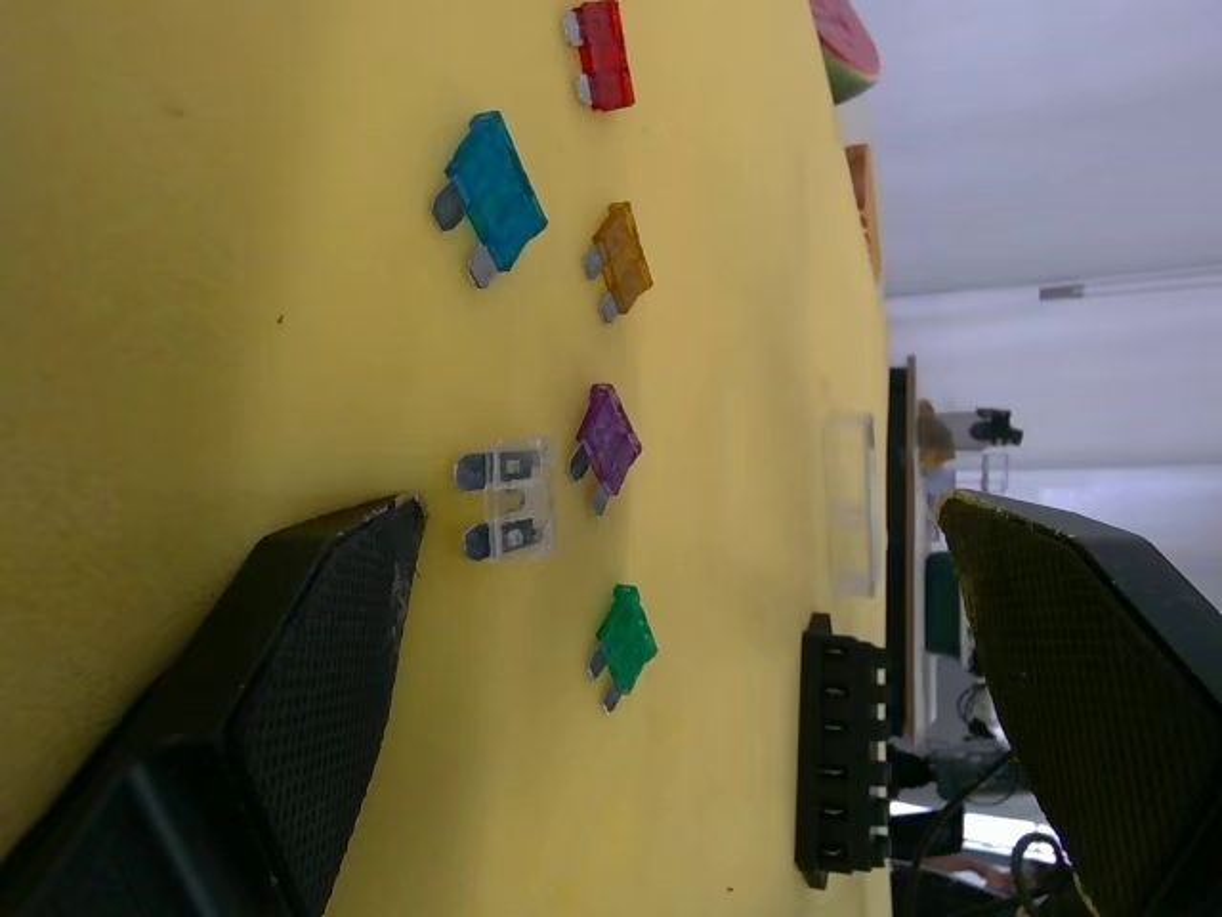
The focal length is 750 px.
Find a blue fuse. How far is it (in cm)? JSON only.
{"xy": [489, 191], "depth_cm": 11.0}
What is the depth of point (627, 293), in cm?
16.0
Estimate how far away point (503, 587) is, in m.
0.115
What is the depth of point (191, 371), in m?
0.070
